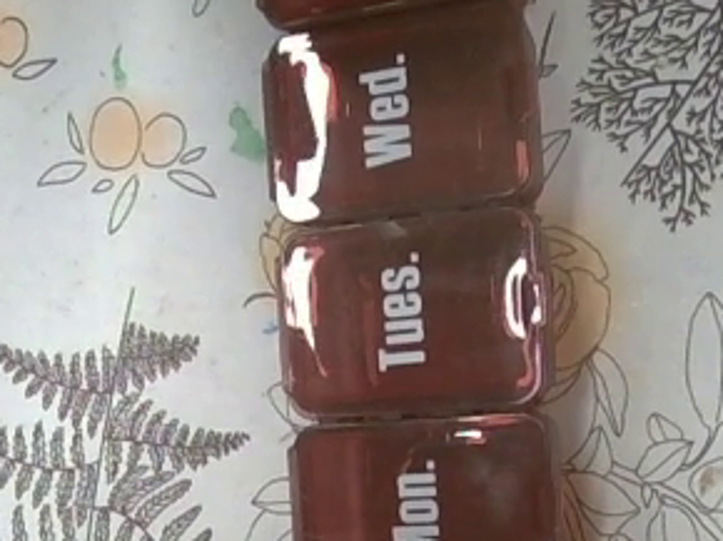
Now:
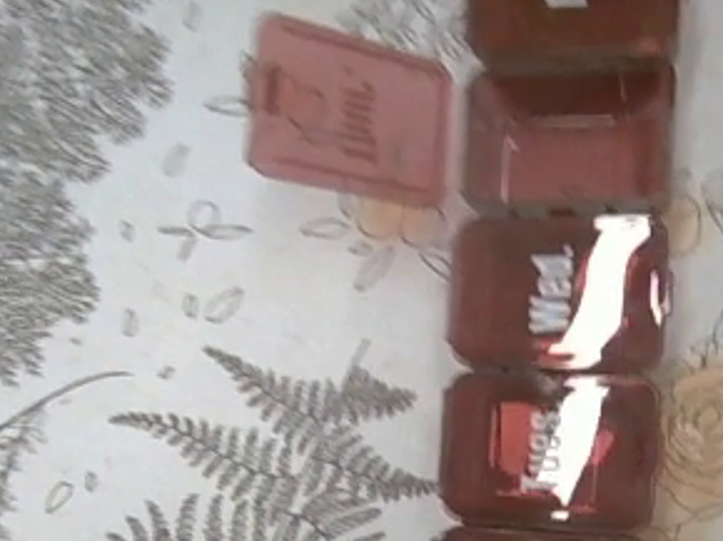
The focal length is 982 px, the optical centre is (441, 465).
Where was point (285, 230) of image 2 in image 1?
[19, 187]
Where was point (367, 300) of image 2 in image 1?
[123, 242]
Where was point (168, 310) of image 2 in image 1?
out of view
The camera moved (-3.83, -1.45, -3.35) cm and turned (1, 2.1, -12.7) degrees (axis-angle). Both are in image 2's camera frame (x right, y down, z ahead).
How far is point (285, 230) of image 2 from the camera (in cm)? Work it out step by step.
Match in image 1: (19, 187)
Lens distortion: small
With the camera's turn undone = (19, 187) rotated by (-1, -2.1, 12.7) degrees = (49, 111)
Parallax in x = 49 - 285 = -236 px
Pixels from centre = 49 - 441 = -392 px
Depth = (focal length × move right - pixels from centre × move ahead) / parallax = (982 × (-3.83) - (-392) × (-3.35)) / (-236) = (-3761.06 - 1313.2) / (-236) = -5074.26 / (-236) = 21.5 cm
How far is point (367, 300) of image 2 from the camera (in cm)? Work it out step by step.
Match in image 1: (123, 242)
Lens distortion: small
With the camera's turn undone = (123, 242) rotated by (-1, -2.1, 12.7) degrees = (140, 189)
Parallax in x = 140 - 367 = -227 px
Pixels from centre = 140 - 441 = -301 px
Depth = (focal length × move right - pixels from centre × move ahead) / parallax = (982 × (-3.83) - (-301) × (-3.35)) / (-227) = (-3761.06 - 1008.35) / (-227) = -4769.41 / (-227) = 21.0 cm
